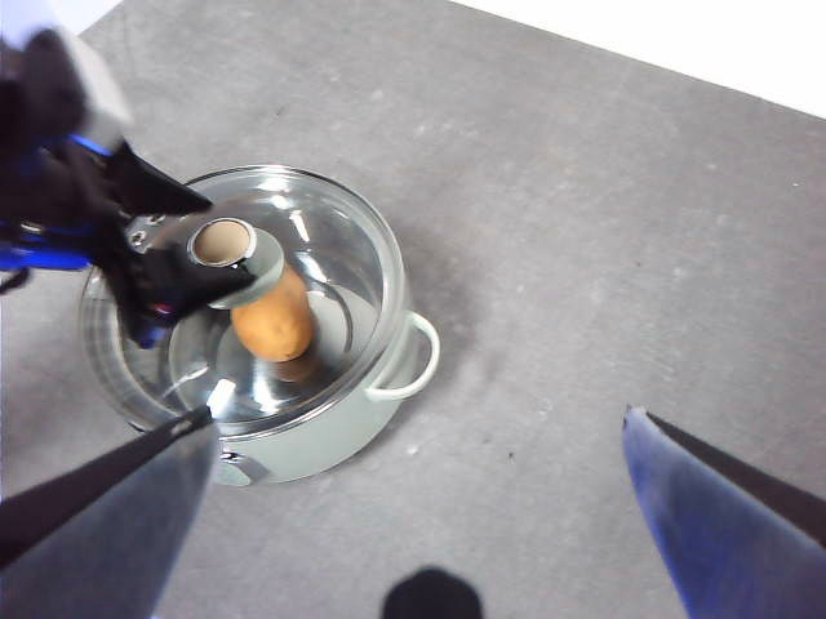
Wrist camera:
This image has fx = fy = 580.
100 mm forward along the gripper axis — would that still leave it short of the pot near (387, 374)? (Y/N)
Y
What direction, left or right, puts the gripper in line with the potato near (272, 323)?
left
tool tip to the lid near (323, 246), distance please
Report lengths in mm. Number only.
402
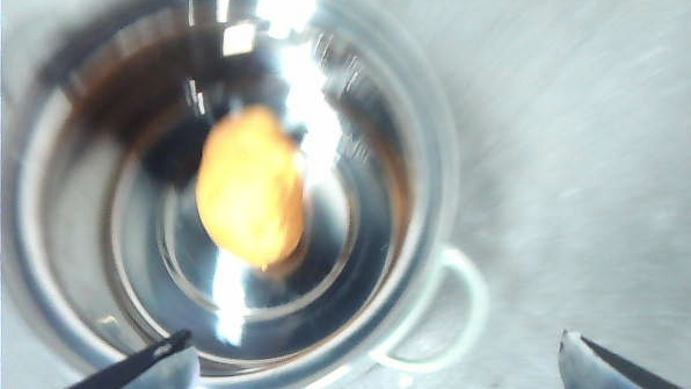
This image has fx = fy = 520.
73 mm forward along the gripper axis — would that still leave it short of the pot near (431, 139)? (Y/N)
Y
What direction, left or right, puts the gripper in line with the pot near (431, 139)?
right
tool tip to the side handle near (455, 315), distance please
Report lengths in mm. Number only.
266
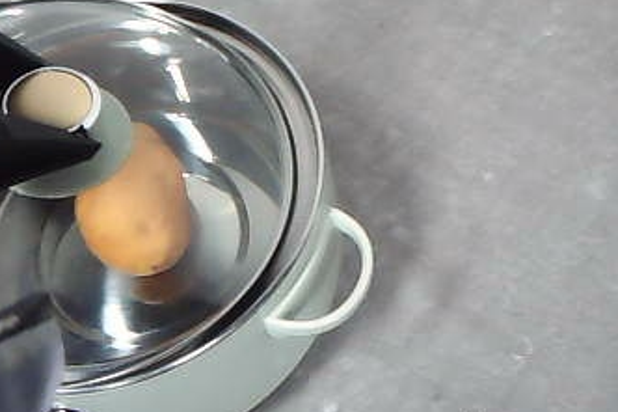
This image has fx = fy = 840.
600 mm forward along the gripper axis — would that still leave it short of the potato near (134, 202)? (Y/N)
N
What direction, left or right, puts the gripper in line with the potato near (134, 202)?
left
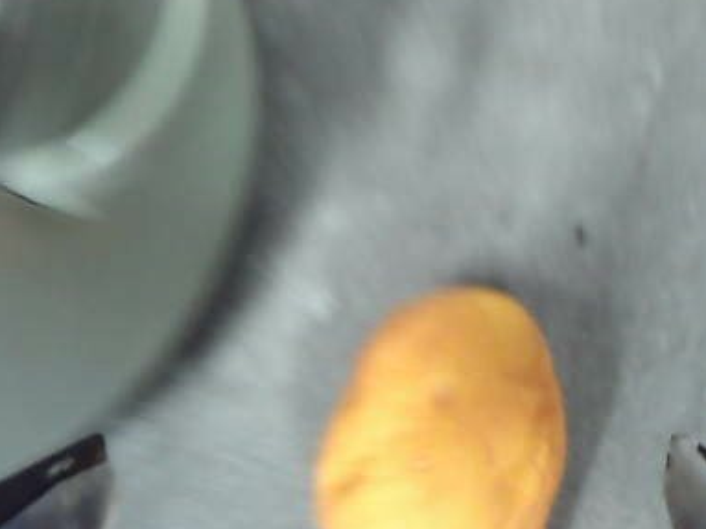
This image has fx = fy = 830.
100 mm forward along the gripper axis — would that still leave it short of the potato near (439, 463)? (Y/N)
N
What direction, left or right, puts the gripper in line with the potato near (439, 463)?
right
